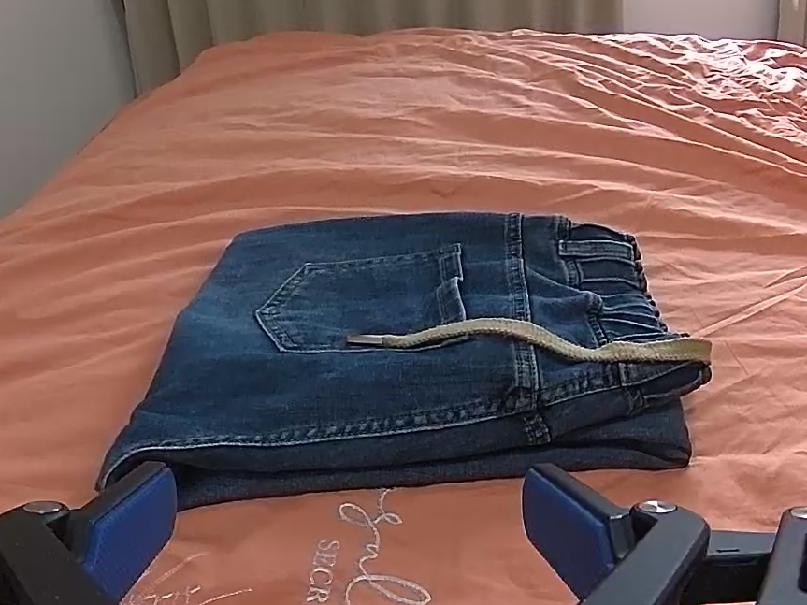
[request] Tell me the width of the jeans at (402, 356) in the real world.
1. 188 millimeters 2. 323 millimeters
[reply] 2
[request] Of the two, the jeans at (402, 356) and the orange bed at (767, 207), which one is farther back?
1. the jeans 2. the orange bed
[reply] 2
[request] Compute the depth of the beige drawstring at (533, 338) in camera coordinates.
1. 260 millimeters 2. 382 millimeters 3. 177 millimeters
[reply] 2
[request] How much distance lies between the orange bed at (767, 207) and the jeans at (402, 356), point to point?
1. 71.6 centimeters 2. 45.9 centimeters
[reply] 2
